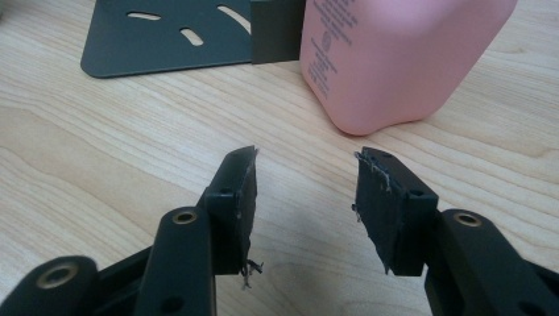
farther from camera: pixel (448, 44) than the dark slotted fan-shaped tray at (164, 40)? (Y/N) N
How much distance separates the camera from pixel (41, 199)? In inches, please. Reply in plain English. Depth: 4.8 inches.
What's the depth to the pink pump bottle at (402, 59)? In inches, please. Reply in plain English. It's about 4.2 inches away.
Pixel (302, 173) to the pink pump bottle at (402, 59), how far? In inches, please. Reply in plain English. About 2.5 inches.
